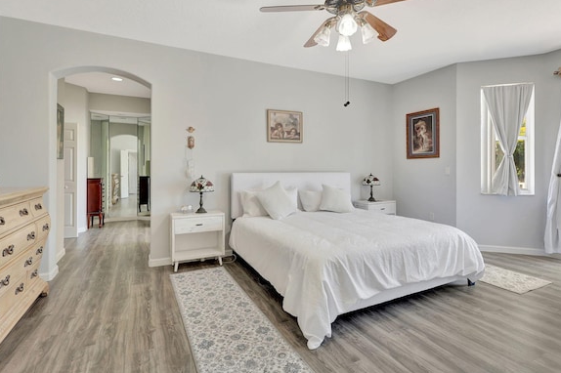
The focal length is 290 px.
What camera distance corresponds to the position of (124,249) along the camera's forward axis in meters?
4.55

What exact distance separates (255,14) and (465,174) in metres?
3.73

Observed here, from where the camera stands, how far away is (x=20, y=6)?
286cm

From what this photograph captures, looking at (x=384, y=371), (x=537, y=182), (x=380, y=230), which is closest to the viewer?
(x=384, y=371)

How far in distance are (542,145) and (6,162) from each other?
662 centimetres

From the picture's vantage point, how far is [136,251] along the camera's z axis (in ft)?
14.6

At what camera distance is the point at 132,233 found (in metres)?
5.65

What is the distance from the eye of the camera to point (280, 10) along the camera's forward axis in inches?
84.7

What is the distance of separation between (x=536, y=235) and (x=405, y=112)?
8.99 feet

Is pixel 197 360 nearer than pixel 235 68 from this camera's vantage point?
Yes

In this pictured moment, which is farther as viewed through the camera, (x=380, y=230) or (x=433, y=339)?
(x=380, y=230)

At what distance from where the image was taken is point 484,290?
2856 millimetres

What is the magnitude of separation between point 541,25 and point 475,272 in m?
2.84

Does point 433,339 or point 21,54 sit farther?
point 21,54

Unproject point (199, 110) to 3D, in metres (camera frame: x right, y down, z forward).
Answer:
(-1.10, -1.04, 3.95)

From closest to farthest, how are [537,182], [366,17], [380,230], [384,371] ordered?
1. [384,371]
2. [366,17]
3. [380,230]
4. [537,182]

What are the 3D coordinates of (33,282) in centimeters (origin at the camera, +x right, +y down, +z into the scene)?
(-218, 85, 267)

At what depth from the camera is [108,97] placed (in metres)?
6.32

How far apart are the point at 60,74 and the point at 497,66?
19.0 ft

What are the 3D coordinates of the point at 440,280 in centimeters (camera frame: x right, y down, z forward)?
(157, 92, 276)

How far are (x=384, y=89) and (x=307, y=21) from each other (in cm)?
284

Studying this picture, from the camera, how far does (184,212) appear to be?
378cm

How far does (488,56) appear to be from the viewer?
12.8 ft
